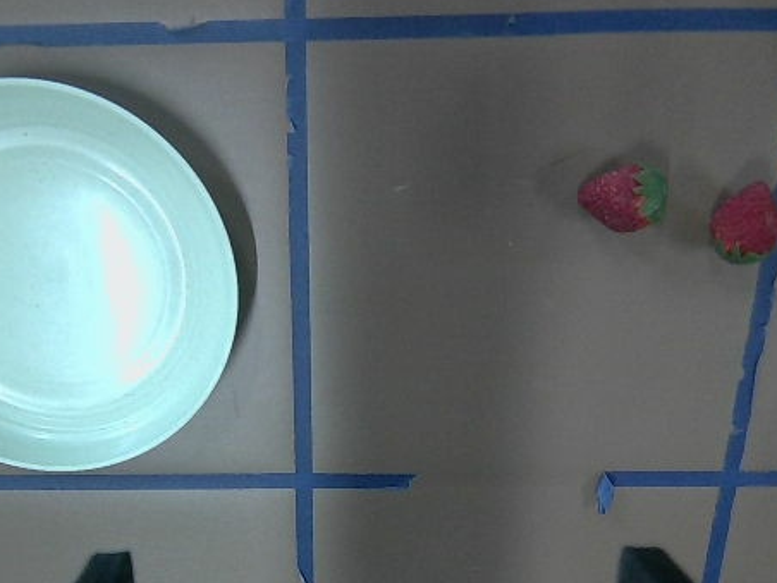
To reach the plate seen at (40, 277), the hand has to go left.
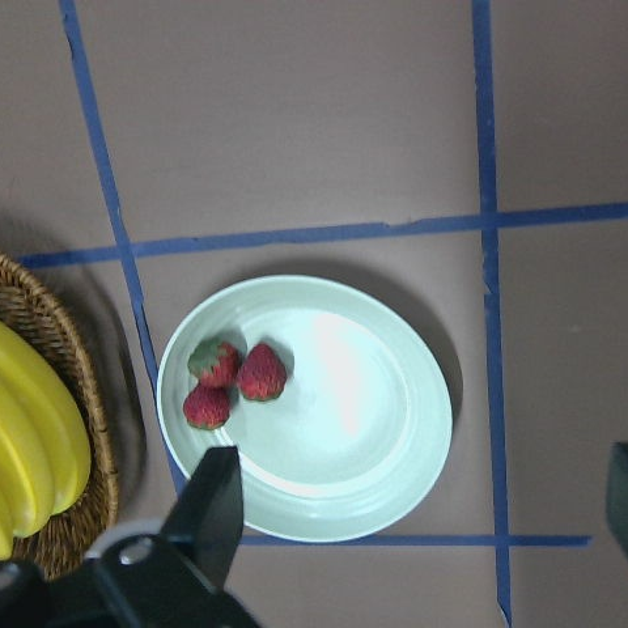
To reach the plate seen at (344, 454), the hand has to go left.
